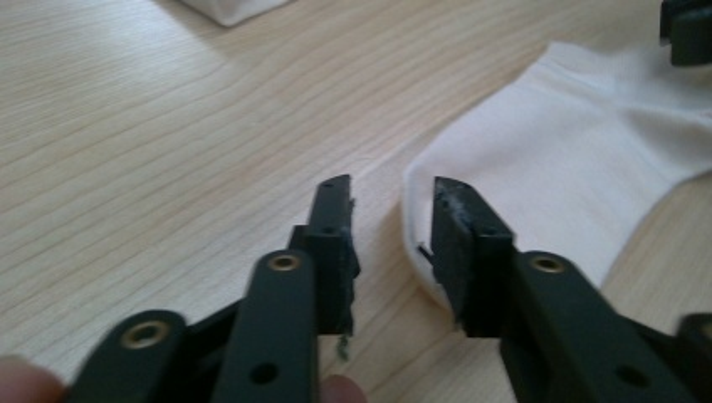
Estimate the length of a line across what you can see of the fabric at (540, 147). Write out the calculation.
True size ≈ 8.0 cm
Opposite edges: (492, 97), (626, 238)
Size in pixels = √((626 - 492)² + (238 - 97)²) = 195 px
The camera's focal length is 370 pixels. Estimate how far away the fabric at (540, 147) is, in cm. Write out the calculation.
Distance = focal length × true size / size in pixels = 370 × 8.0 / 195 = 15.2 cm
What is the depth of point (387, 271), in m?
0.124
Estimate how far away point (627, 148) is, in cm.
16.7
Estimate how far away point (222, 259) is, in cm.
11.7
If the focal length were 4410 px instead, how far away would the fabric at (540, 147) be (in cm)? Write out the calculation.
Distance = focal length × true size / size in pixels = 4410 × 8.0 / 195 = 180.9 cm
